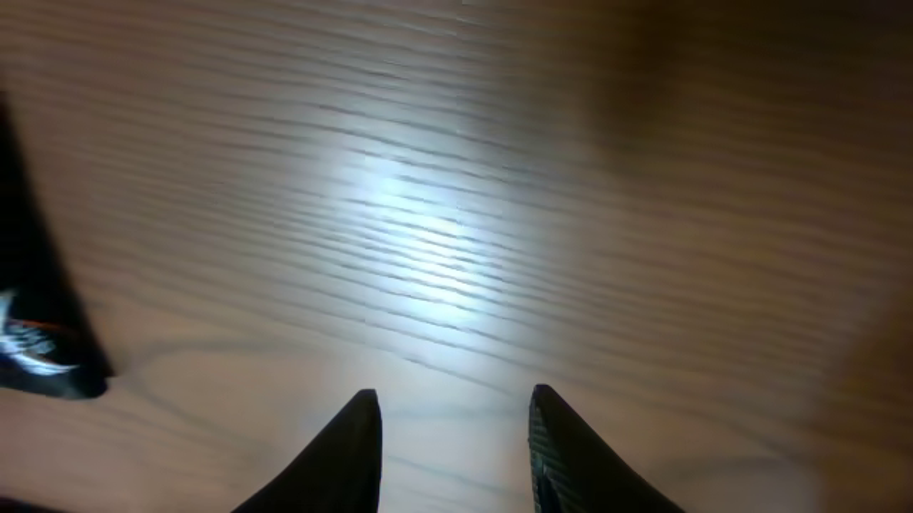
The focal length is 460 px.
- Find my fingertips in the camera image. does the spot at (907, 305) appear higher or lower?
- In the camera image, the spot at (907, 305) appears higher than the fingertips.
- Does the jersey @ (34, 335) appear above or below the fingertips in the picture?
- In the picture, the jersey @ (34, 335) is above the fingertips.
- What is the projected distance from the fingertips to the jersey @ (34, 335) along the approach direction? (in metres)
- It's 0.080 metres.
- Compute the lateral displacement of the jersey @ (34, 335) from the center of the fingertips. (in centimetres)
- Best guess: 16.7 centimetres left.
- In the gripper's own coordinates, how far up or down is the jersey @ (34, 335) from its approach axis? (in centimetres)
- Move the gripper 3.4 centimetres down.
